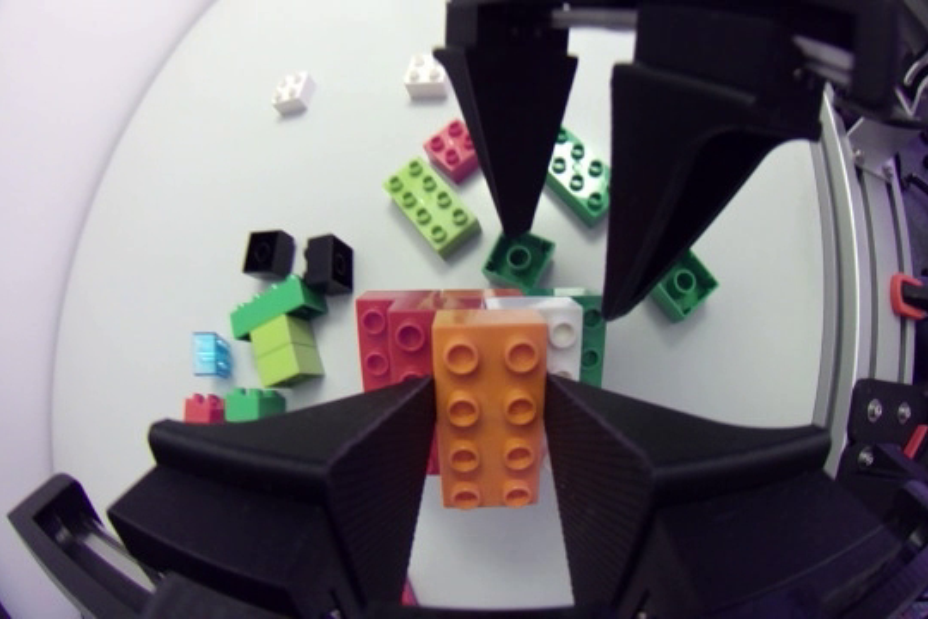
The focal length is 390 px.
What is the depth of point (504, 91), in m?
0.129
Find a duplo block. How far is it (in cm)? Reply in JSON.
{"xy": [423, 196], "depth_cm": 23.6}
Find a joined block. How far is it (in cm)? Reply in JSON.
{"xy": [449, 147], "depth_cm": 24.4}
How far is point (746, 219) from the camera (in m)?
0.222
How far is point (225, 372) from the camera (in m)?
0.237
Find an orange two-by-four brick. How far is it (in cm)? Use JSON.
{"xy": [488, 341], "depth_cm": 10.7}
